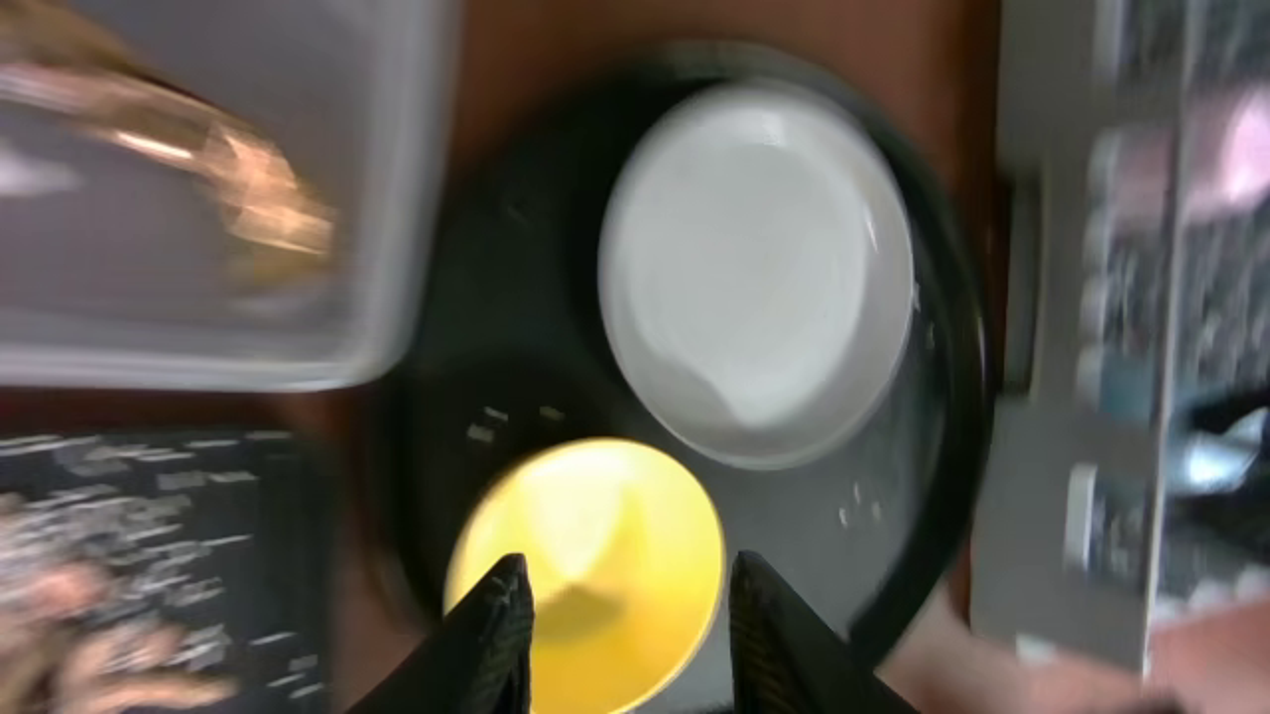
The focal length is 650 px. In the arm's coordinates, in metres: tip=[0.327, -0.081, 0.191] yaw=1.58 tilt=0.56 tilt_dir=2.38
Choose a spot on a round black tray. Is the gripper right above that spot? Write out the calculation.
Round black tray: at (505, 385)
Spot straight below the gripper: (445, 406)
Offset right in the image: about 0.027 m
Offset up in the image: about 0.008 m
Image right, in the arm's axes = (cos(yaw), sin(yaw)) = (cos(1.58), sin(1.58)) = (-0.009, 1.000)
Image up, in the arm's axes = (-sin(yaw), cos(yaw)) = (-1.000, -0.009)
Move = offset right * image right + offset up * image up = 0.027 * (-0.009, 1.000) + 0.008 * (-1.000, -0.009) = (-0.008, 0.027) m
New position = tip + move = (0.327, -0.081) + (-0.008, 0.027) = (0.319, -0.054) m
Length of the move = sqrt((-0.008)^2 + 0.027^2) = 0.028 m
Lined up (within 0.02 m)? 0.028 >= 0.02, so no
